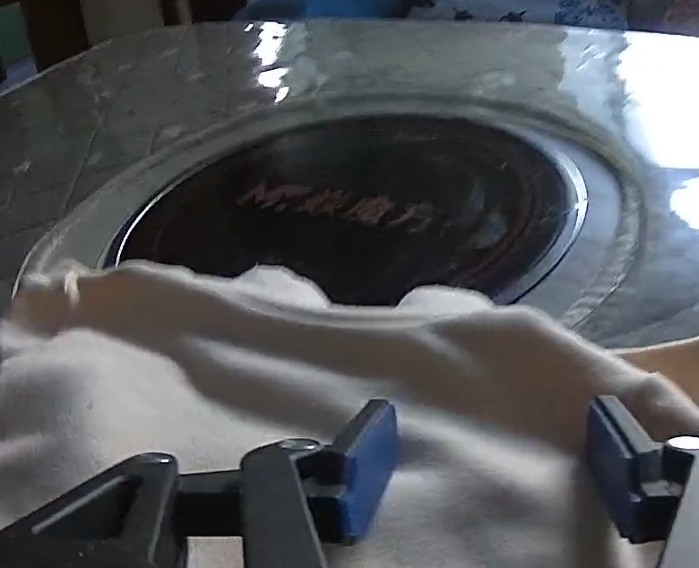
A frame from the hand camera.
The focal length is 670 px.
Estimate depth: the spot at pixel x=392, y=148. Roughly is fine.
around 38cm
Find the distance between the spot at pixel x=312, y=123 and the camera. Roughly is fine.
around 43cm
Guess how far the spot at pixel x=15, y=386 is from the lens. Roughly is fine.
around 18cm
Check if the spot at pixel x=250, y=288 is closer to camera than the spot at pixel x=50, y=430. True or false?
false
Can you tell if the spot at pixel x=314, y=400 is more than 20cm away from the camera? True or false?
false
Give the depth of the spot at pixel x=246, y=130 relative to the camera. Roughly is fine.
around 44cm
